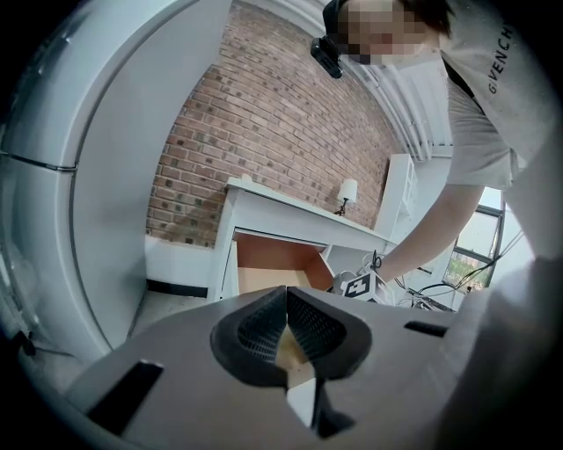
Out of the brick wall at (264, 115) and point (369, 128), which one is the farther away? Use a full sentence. Out of the brick wall at (264, 115) and point (369, 128), the one further from the camera is point (369, 128).
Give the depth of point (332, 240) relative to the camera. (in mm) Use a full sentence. From the look of it, point (332, 240) is 412 millimeters from the camera.
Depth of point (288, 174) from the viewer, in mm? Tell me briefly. The camera's distance to point (288, 174) comes out to 883 millimeters.
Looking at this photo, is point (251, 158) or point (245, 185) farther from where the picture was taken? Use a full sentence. Of the pair point (251, 158) and point (245, 185), the one farther out is point (251, 158).
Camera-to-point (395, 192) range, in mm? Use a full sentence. From the look of it, point (395, 192) is 1331 millimeters from the camera.
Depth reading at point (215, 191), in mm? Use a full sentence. From the look of it, point (215, 191) is 700 millimeters from the camera.
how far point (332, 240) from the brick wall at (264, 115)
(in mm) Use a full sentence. The distance separating point (332, 240) and the brick wall at (264, 115) is roughly 842 millimeters.
